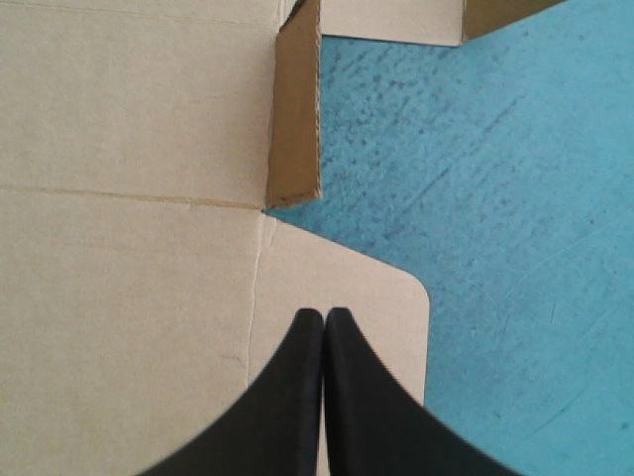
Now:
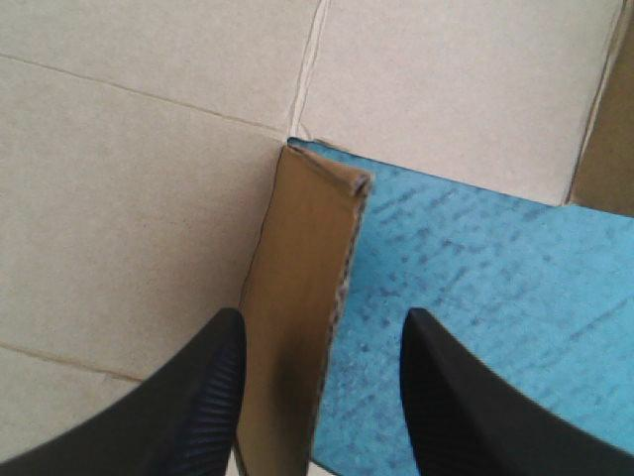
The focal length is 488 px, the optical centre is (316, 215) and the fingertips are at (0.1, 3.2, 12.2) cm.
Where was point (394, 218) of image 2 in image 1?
[356, 72]
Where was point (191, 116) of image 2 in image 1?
[217, 27]
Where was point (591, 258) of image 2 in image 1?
[487, 76]
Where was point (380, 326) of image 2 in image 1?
[362, 145]
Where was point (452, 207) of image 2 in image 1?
[391, 59]
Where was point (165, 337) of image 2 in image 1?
[225, 173]
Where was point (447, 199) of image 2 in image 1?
[387, 54]
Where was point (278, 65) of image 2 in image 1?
out of view
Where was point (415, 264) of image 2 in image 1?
[375, 100]
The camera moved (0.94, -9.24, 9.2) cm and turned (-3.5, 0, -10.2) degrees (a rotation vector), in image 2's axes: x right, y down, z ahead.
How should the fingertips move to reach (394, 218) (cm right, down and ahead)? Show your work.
In image 1: (356, 72)
Lens distortion: small
Corrected for the turn = (356, 72) rotated by (3.5, 0, 10.2) degrees = (385, 49)
Parallax in y = 49 - 218 = -169 px
Pixels from centre = 49 - 215 = -166 px
Depth = (focal length · move down - pixels from centre · move ahead) / parallax = (488 · (-9.24) - (-166) · 9.2) / (-169) = (-4509.12 - (-1527.2)) / (-169) = -2981.92 / (-169) = 17.6 cm
Right of the camera = (x - centre x) · depth / focal length = (394 - 316) · 17.6 / 488 = 2.8 cm
Down from the camera = (y - centre y) · depth / focal length = (218 - 215) · 17.6 / 488 = 0.1 cm
From the fingertips = (right, down, depth) - fingertips = (2.8, 0.1, 17.6) - (0.1, 3.2, 12.2) = (2.7, -3.1, 5.4) cm
Would closing now pinch that exact spot? no
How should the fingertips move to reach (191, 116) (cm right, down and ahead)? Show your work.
In image 1: (217, 27)
Lens distortion: small
Corrected for the turn = (217, 27) rotated by (3.5, 0, 10.2) degrees = (253, -23)
Parallax in y = -23 - 116 = -139 px
Pixels from centre = -23 - 215 = -238 px
Depth = (focal length · move down - pixels from centre · move ahead) / parallax = (488 · (-9.24) - (-238) · 9.2) / (-139) = (-4509.12 - (-2189.6)) / (-139) = -2319.52 / (-139) = 16.7 cm
Right of the camera = (x - centre x) · depth / focal length = (191 - 316) · 16.7 / 488 = -4.3 cm
Down from the camera = (y - centre y) · depth / focal length = (116 - 215) · 16.7 / 488 = -3.4 cm
From the fingertips = (right, down, depth) - fingertips = (-4.3, -3.4, 16.7) - (0.1, 3.2, 12.2) = (-4.4, -6.6, 4.5) cm
Would closing now pinch that exact spot? no
